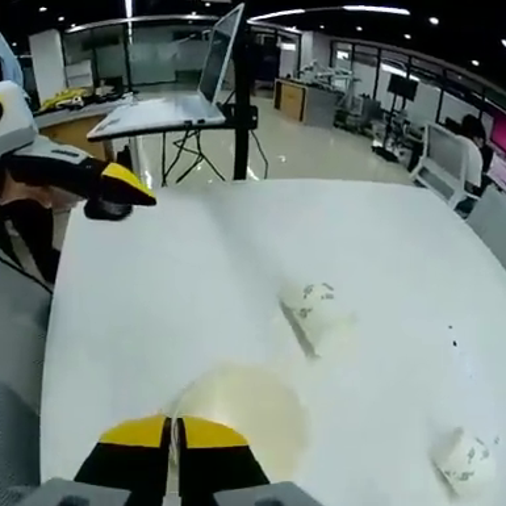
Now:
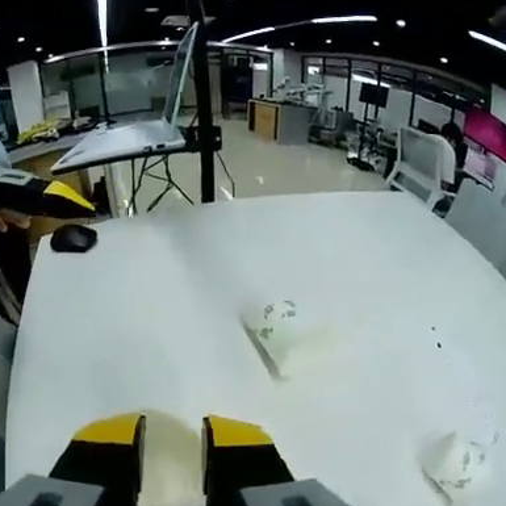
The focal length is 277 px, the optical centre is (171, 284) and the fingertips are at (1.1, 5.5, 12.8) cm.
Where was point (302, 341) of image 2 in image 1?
[335, 324]
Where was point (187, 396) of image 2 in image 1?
[225, 369]
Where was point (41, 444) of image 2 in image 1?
[76, 424]
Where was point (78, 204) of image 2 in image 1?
[137, 189]
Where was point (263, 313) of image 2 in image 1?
[302, 293]
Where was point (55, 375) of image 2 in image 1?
[93, 345]
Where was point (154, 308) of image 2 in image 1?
[193, 282]
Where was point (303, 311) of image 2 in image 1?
[338, 295]
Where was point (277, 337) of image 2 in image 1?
[315, 317]
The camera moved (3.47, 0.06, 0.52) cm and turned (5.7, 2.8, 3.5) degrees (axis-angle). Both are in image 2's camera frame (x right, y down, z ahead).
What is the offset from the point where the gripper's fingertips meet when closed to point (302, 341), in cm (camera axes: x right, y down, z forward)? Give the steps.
Match in image 1: (335, 324)
Lens distortion: too large to triangulate
Depth by eye ≈ 24.4 cm
Right of the camera ≈ 12.8 cm
Down from the camera ≈ 5.5 cm
From the fingertips = (right, down, depth) - fingertips = (12.8, 5.5, 24.4) - (1.1, 5.5, 12.8) = (11.7, 0.0, 11.6) cm
Between the fingers? no
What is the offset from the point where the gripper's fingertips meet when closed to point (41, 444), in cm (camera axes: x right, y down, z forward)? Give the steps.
Match in image 1: (76, 424)
Lens distortion: too large to triangulate
Depth by eye ≈ 23.1 cm
Right of the camera ≈ -13.6 cm
Down from the camera ≈ 16.8 cm
From the fingertips = (right, down, depth) - fingertips = (-13.6, 16.8, 23.1) - (1.1, 5.5, 12.8) = (-14.7, 11.3, 10.3) cm
Between the fingers? no
